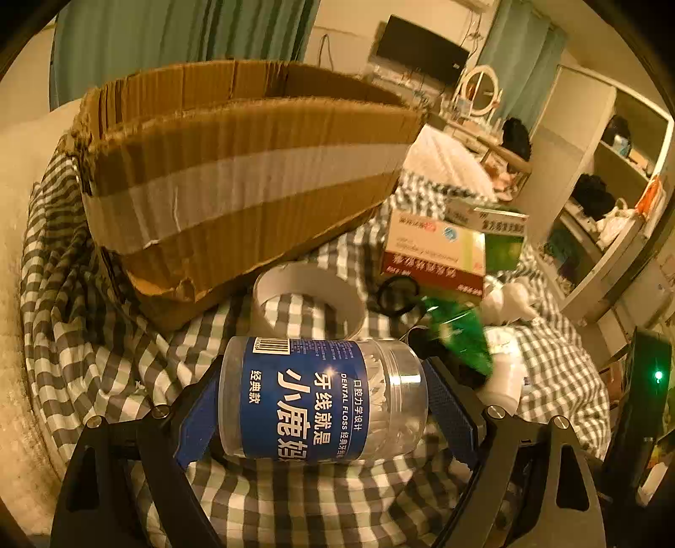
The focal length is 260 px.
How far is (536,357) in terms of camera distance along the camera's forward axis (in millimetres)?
210

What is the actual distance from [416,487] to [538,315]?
287mm

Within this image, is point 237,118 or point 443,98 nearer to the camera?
point 237,118

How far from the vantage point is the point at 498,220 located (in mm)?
244

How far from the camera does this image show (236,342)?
0.10 meters

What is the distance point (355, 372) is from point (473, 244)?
0.668ft

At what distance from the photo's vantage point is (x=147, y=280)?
0.10 metres

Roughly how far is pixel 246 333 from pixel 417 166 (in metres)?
0.42

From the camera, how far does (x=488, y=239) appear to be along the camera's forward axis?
0.25m

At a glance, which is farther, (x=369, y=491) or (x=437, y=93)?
(x=437, y=93)

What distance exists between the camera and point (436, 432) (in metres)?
0.16

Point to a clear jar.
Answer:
[320, 400]

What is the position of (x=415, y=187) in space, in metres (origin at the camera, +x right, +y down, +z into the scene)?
(0.146, -0.167, 0.391)

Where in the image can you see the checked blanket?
(97, 337)

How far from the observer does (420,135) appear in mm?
467

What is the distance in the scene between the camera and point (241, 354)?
9.5cm

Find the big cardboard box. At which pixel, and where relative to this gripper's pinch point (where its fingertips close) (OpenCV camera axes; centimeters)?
(236, 168), offset (-3.8, -8.6, -3.3)

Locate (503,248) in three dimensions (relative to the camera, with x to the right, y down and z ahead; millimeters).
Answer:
(212, -49, 258)

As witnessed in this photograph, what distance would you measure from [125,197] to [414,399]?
133 mm

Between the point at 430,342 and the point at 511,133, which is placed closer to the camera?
the point at 430,342
